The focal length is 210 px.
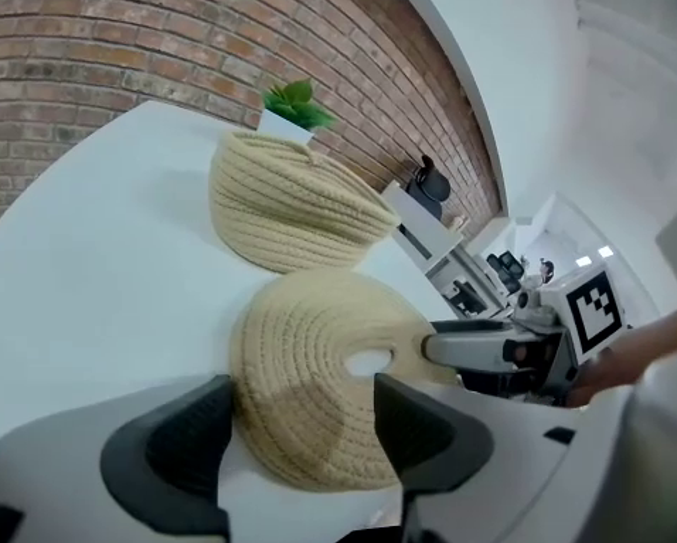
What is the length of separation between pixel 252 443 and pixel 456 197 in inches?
73.77

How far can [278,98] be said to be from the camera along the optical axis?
30.4 cm

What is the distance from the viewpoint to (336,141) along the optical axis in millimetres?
768

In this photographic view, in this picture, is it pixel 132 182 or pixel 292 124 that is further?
pixel 292 124

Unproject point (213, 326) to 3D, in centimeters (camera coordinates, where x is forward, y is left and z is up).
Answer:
(11.4, 7.6, -3.5)

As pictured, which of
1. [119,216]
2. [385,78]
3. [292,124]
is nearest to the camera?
[119,216]

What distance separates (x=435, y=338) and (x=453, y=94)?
1.219 m

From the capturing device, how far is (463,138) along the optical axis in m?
1.091

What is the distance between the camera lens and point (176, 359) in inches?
3.43

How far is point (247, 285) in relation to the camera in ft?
0.506

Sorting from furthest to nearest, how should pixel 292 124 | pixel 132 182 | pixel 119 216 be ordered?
pixel 292 124, pixel 132 182, pixel 119 216

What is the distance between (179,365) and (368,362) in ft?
0.460

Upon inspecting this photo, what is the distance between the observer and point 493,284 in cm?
180.6

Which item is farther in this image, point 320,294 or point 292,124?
point 292,124

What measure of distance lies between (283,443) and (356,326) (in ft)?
0.352

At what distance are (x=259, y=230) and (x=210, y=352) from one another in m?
0.098

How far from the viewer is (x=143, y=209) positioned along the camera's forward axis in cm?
13.5

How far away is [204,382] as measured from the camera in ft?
0.294

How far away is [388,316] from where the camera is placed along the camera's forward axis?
0.694 ft

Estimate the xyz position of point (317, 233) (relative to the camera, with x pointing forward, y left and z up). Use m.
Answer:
(0.184, 0.017, 0.033)

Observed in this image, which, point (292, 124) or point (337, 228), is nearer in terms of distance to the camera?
point (337, 228)

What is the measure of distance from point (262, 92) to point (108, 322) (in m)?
0.730

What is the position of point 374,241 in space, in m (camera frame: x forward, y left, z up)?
(0.234, -0.040, 0.032)
